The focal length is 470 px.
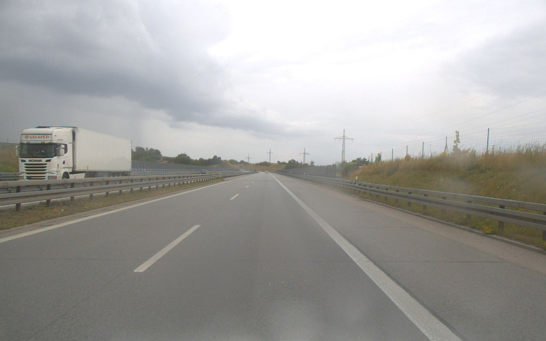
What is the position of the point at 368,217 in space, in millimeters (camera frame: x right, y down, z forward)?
(3216, 1505, 15743)

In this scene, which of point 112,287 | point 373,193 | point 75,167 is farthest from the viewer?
point 75,167

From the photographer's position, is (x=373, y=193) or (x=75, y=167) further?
(x=75, y=167)

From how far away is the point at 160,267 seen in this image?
7.35 m

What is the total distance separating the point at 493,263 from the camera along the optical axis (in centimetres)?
786

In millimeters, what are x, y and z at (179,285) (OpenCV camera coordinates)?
(-1266, 1478, 6344)

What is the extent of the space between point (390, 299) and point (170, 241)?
5733mm

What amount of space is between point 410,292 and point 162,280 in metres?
3.33

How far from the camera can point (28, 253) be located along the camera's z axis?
335 inches

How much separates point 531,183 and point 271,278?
39.9ft

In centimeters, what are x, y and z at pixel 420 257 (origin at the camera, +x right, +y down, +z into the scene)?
(268, 150, 846)

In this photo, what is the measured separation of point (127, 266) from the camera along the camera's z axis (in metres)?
7.48

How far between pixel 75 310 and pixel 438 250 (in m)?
6.77

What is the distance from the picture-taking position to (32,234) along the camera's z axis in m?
10.9

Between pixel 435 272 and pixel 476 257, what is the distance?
1697 millimetres

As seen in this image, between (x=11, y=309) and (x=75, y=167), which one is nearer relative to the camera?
(x=11, y=309)

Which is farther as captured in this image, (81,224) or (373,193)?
(373,193)

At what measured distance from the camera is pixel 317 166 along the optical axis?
73.0m

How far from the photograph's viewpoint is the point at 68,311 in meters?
5.07

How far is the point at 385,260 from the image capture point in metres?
8.04

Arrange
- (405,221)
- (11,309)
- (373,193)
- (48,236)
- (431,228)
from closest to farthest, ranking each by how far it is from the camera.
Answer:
(11,309) < (48,236) < (431,228) < (405,221) < (373,193)

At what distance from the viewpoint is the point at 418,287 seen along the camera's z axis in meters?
6.22

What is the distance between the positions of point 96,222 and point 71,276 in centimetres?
728
